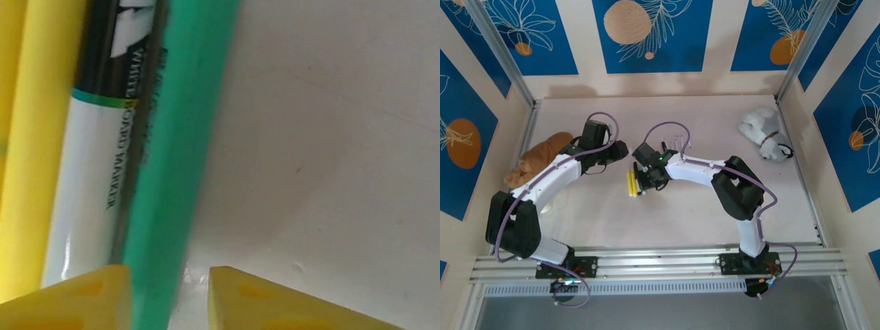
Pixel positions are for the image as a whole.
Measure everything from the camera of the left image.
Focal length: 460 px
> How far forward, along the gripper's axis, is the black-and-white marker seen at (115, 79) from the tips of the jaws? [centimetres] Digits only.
2.5
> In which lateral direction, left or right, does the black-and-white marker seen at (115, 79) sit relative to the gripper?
left
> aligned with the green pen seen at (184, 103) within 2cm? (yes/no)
No.
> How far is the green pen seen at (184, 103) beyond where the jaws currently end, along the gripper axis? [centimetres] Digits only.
2.1
